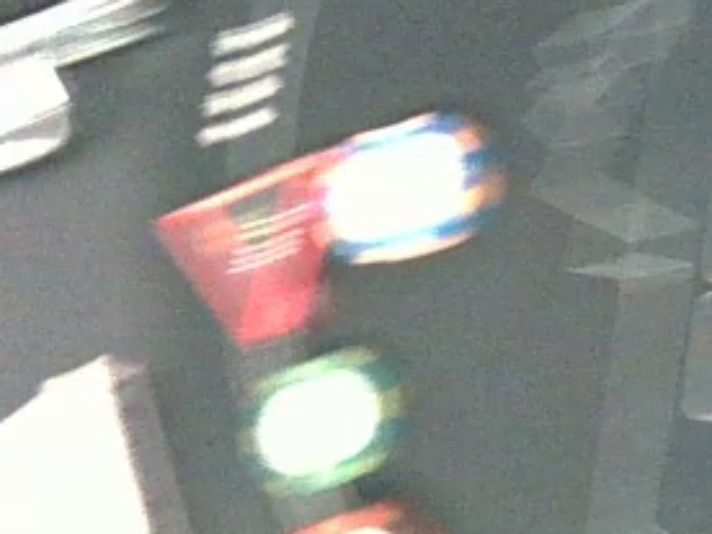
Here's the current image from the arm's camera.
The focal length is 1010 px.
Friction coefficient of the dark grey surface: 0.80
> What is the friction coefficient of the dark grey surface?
0.80
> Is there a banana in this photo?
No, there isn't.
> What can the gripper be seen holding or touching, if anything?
Nothing that can be clearly seen
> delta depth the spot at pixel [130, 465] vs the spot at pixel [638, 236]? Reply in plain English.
Subtracting the depth of the spot at pixel [638, 236] from that of the spot at pixel [130, 465] gives 79 mm.
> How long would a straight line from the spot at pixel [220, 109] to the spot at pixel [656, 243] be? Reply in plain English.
The distance of the spot at pixel [220, 109] from the spot at pixel [656, 243] is about 174 mm.
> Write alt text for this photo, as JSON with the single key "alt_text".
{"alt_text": "Blurry close view of round, bright-centered tokens and a red pointed piece on a dark grey surface"}
